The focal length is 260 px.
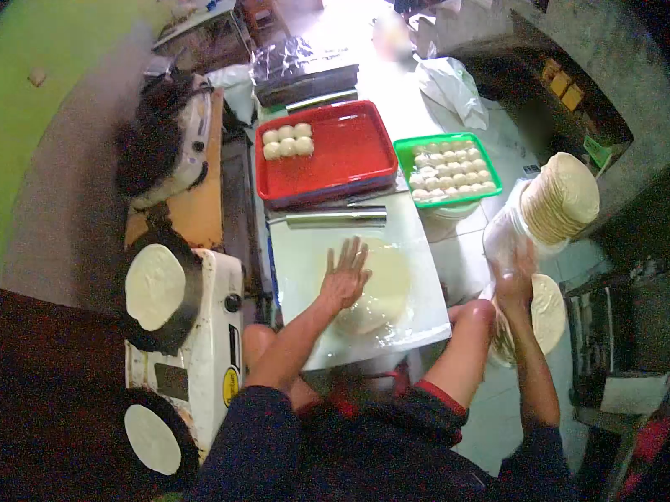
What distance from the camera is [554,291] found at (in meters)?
0.531

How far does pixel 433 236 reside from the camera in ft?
3.638

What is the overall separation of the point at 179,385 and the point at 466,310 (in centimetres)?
74.9

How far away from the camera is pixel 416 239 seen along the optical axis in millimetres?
621

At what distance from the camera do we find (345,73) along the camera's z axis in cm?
72.5

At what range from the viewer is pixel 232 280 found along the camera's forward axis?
0.623 m

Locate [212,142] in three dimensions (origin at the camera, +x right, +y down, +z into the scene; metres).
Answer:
(-0.453, -0.410, 0.823)

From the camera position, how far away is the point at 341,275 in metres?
0.600

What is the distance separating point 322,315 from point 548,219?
74.0 centimetres

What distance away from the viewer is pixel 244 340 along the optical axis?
59.7 cm

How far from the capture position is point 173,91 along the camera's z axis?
0.801 m

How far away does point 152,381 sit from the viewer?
1.660ft

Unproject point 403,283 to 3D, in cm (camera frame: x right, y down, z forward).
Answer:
(16.3, 7.7, 59.5)

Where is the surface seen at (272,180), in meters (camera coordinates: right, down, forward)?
(-0.171, -0.197, 0.681)

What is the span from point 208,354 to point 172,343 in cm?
11.6
